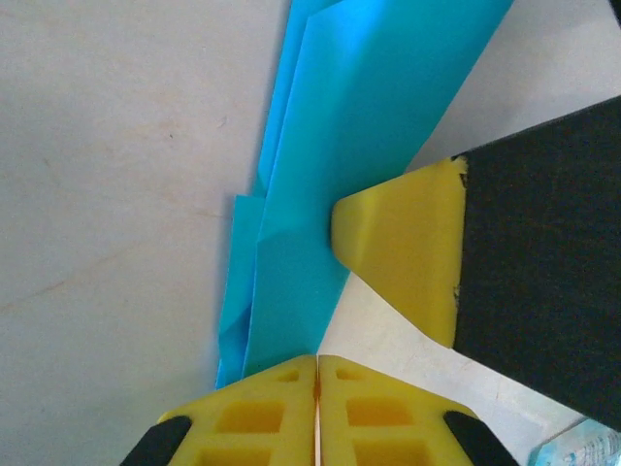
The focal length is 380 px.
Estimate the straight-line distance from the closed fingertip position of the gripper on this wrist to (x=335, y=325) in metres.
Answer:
0.017

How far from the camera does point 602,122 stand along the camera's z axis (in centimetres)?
5.2

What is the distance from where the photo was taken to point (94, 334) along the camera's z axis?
69 millimetres

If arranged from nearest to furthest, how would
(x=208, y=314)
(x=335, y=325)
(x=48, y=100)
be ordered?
1. (x=48, y=100)
2. (x=208, y=314)
3. (x=335, y=325)

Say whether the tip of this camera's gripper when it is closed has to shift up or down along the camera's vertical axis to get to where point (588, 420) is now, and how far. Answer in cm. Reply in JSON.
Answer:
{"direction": "down", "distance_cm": 10.9}

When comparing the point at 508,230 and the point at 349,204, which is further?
the point at 349,204

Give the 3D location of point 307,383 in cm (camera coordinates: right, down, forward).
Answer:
(-0.1, 3.0, 7.4)

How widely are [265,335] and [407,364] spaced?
0.211ft

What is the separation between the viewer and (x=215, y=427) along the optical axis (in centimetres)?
6.0

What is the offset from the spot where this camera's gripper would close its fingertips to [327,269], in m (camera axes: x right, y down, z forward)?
(0.003, -0.025, 0.007)

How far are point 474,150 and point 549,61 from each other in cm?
14.0

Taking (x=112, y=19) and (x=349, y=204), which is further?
(x=349, y=204)

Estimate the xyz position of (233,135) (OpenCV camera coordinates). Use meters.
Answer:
(-0.016, -0.020, 0.080)

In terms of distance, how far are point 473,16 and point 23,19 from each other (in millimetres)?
119

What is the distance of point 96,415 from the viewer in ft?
0.234

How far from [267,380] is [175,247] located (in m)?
0.032

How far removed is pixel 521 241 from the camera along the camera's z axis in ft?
0.194

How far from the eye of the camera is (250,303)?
3.44 inches

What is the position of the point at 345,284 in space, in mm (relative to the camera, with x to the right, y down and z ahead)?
(10, 15, 107)

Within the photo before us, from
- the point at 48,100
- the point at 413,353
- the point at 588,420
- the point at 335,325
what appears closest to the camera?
the point at 48,100

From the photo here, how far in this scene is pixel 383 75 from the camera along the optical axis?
0.101 m

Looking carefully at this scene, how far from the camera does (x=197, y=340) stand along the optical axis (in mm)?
82

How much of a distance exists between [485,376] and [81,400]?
0.536 ft

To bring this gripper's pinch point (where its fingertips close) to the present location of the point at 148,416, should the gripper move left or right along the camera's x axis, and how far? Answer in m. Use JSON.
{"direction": "left", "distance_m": 0.035}

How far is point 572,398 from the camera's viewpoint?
0.180 ft

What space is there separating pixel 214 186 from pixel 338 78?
4.0 cm

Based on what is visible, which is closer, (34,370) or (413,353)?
(34,370)
